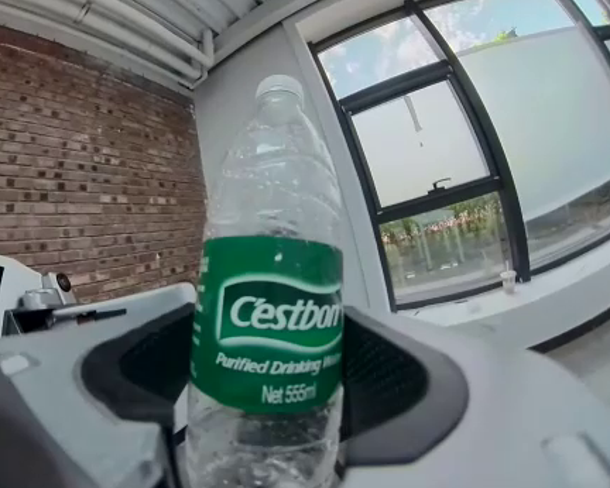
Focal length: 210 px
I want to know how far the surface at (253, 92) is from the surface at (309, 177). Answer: The distance is about 165.3 cm.
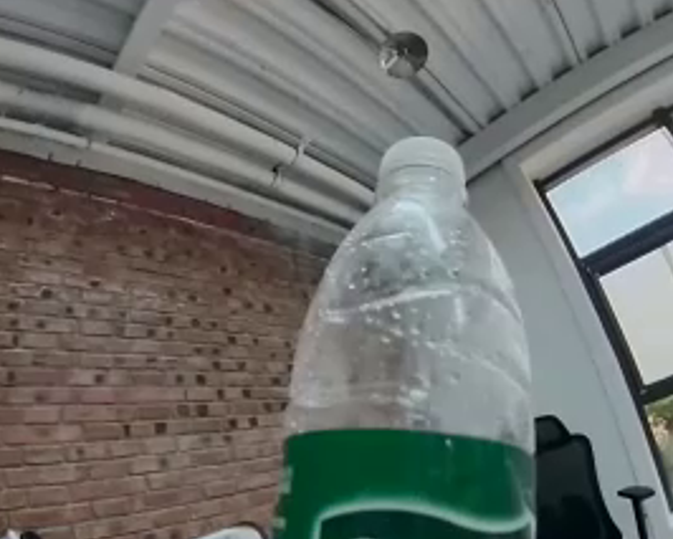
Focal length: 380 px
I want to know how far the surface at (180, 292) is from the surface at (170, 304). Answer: The distance is about 8.0 cm.
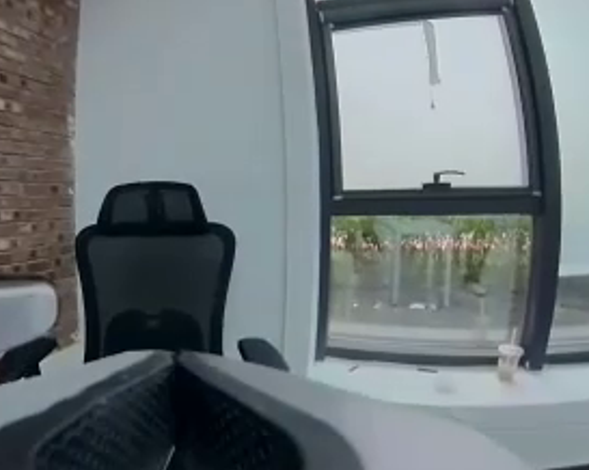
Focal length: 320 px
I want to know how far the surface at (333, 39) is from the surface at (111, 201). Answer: The distance is about 115.0 cm.
